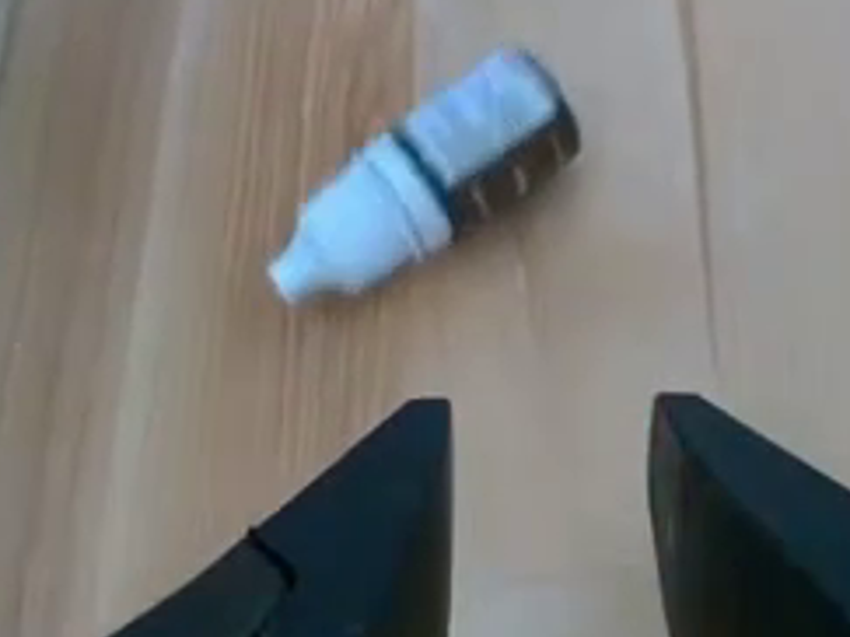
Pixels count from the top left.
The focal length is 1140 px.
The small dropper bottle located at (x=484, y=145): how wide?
It measures about 1.8 cm.
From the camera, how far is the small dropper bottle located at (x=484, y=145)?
15.8 cm, roughly.
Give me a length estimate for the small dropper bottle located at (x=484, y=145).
That's around 4.8 cm.
